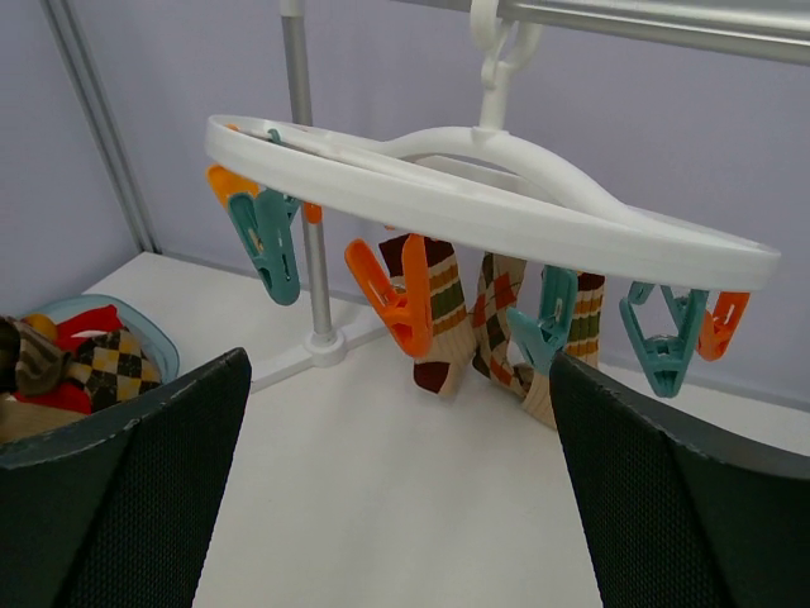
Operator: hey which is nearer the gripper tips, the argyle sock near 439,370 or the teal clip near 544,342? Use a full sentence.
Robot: Between the argyle sock near 439,370 and the teal clip near 544,342, the end effector is closest to the teal clip.
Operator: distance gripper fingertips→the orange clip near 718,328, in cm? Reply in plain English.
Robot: Distance from the fingertips to the orange clip near 718,328: 18.1 cm.
